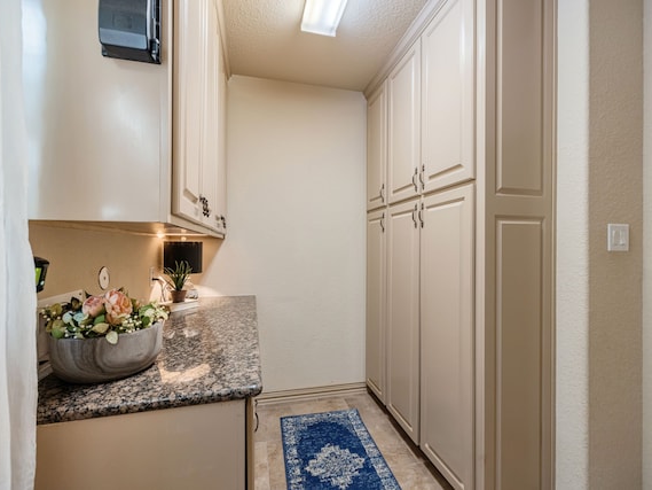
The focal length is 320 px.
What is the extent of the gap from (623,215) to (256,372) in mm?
1493

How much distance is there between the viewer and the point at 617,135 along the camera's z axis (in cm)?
120

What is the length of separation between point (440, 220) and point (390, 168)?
0.71m

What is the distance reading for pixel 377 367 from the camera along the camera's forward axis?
2351 mm

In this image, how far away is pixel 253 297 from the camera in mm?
2330

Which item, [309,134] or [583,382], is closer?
[583,382]

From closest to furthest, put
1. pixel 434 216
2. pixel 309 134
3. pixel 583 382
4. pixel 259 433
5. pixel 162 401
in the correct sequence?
pixel 162 401 → pixel 583 382 → pixel 434 216 → pixel 259 433 → pixel 309 134

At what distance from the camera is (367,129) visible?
259 cm

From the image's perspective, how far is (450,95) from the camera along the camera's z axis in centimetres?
146

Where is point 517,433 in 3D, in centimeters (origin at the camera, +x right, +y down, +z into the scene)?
(80, 78, 129)

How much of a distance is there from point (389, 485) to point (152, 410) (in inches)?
55.0

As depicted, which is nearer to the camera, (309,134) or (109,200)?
(109,200)

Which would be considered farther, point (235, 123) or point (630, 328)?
point (235, 123)

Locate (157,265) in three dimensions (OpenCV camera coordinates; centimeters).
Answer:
(-108, 13, 211)

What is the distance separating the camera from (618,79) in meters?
1.21

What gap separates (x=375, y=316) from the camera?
2.40 m

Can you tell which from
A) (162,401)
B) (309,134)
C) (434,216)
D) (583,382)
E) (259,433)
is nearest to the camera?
(162,401)

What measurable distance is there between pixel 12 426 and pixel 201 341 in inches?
24.5

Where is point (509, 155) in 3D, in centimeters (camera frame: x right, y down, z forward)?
(76, -37, 128)

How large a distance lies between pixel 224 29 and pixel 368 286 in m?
1.96

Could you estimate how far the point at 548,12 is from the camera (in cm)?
131

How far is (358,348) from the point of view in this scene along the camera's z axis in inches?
102

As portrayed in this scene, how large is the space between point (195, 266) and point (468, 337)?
168 centimetres
